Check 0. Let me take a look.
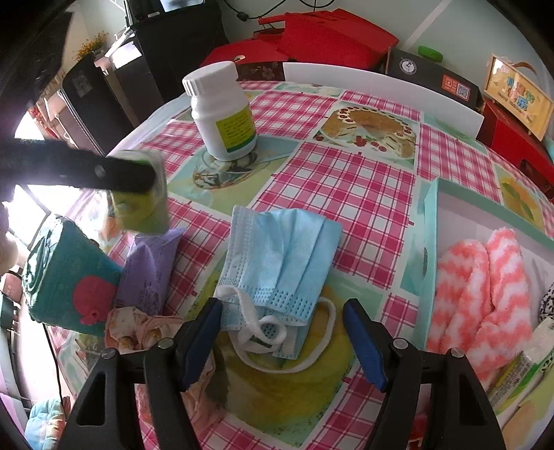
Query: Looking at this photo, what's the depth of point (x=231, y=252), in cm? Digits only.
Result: 12.3
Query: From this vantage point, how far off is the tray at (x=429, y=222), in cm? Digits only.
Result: 12.6
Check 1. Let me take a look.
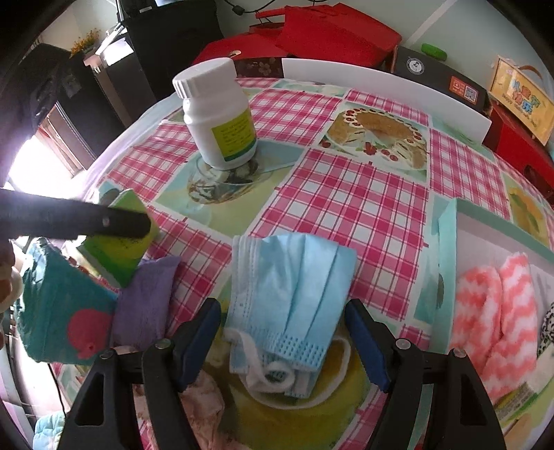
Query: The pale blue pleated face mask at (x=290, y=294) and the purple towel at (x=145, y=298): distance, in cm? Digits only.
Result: 10.3
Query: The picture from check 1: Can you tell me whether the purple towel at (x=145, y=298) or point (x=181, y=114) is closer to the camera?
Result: purple towel at (x=145, y=298)
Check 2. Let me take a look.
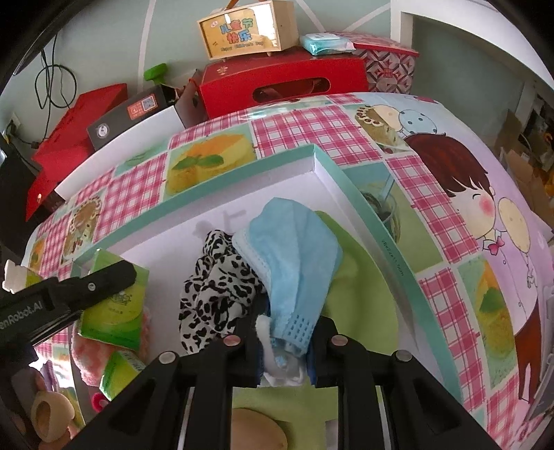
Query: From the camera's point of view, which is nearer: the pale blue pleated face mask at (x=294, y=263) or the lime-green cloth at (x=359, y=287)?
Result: pale blue pleated face mask
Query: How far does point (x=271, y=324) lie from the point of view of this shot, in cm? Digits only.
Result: 8.2
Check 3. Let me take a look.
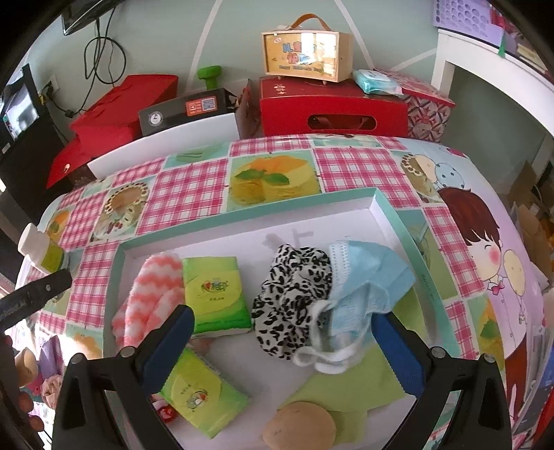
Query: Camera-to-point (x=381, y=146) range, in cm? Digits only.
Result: 29.3
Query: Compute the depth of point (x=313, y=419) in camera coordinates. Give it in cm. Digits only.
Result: 10.6
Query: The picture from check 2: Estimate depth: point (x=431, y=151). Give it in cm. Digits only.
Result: 18.4
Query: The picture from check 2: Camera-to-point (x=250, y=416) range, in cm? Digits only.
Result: 9.4
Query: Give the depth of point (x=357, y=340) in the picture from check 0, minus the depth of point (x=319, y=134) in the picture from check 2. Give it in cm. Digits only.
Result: -12.7
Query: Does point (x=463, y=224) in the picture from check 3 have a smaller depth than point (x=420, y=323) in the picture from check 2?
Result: No.
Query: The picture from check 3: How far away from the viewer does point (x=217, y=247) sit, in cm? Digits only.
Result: 20.9
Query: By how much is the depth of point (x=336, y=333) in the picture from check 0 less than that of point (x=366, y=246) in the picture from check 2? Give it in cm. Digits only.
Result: 2.8
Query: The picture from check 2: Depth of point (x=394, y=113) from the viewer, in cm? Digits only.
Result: 22.4
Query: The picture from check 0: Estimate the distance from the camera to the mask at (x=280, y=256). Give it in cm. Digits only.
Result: 10.9
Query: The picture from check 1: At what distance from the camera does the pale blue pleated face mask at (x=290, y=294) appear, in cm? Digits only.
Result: 10.5
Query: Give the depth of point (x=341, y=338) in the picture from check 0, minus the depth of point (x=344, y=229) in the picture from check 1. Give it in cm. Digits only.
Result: -3.3
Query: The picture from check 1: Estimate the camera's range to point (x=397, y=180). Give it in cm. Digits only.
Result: 16.4
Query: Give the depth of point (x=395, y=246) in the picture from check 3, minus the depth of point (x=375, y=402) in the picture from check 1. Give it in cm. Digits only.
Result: 9.6
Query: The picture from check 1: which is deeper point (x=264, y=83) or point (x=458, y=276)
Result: point (x=264, y=83)
